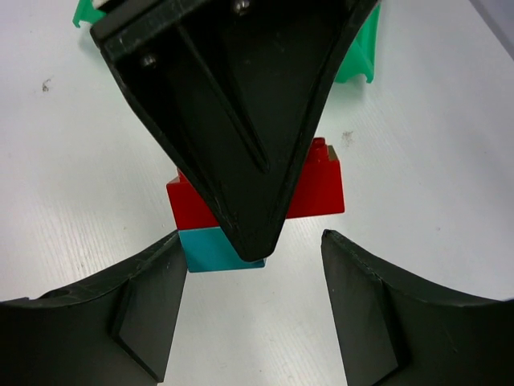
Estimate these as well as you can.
### A scanner reads this picture one horizontal line at a time, beginning with the top line. Which of the red lego at (318, 193) or the cyan lego at (210, 251) does it reach first?
Options: the cyan lego | the red lego
the red lego

### Quick one: tapping the red lego at (318, 193) to move it nearer the cyan lego at (210, 251). right or left side, as seen in the image?
Options: left | right
right

### Using screen coordinates where y increases downward, is the dy needed to move a cursor from the cyan lego at (210, 251) to the red lego at (318, 193) positive or negative?
Options: positive | negative
negative

### Suppose the picture is spun 180°: on which side of the red lego at (318, 193) does the cyan lego at (210, 251) land, right or left?
Options: left | right
right

